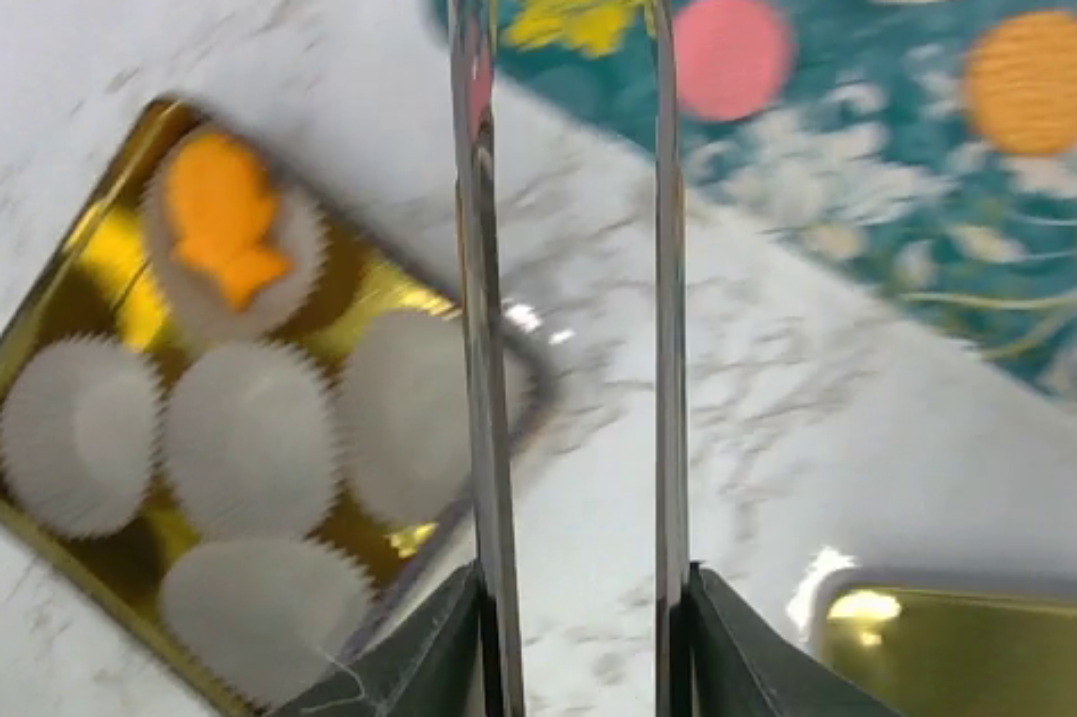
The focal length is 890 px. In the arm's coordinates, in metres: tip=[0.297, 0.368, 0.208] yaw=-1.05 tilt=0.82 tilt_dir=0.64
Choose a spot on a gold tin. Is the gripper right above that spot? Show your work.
Gold tin: pixel (94, 285)
Spot straight below the gripper: (657, 492)
Error right in the picture ≈ -0.205 m
Error up in the picture ≈ 0.079 m
Picture right, in the arm's axes = (cos(yaw), sin(yaw)) = (cos(-1.05), sin(-1.05)) = (0.498, -0.867)
Picture up, in the arm's axes = (-sin(yaw), cos(yaw)) = (0.867, 0.498)
Move = error right · picture right + error up · picture up = -0.205 · (0.498, -0.867) + 0.079 · (0.867, 0.498) = (-0.034, 0.217) m
Target = tip + move = (0.297, 0.368) + (-0.034, 0.217) = (0.263, 0.585) m
Distance to move = √((-0.034)² + 0.217²) = 0.220 m
Lined up (within 0.02 m)? 0.220 ≥ 0.02, so no
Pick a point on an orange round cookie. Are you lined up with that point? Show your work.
Orange round cookie: pixel (1041, 69)
Spot straight below the gripper: (657, 492)
Error right in the picture ≈ 0.132 m
Error up in the picture ≈ 0.144 m
Picture right, in the arm's axes = (cos(yaw), sin(yaw)) = (cos(-1.05), sin(-1.05)) = (0.498, -0.867)
Picture up, in the arm's axes = (-sin(yaw), cos(yaw)) = (0.867, 0.498)
Move = error right · picture right + error up · picture up = 0.132 · (0.498, -0.867) + 0.144 · (0.867, 0.498) = (0.191, -0.043) m
Target = tip + move = (0.297, 0.368) + (0.191, -0.043) = (0.488, 0.325) m
Distance to move = √(0.191² + (-0.043)²) = 0.196 m
Lined up (within 0.02 m)? 0.196 ≥ 0.02, so no
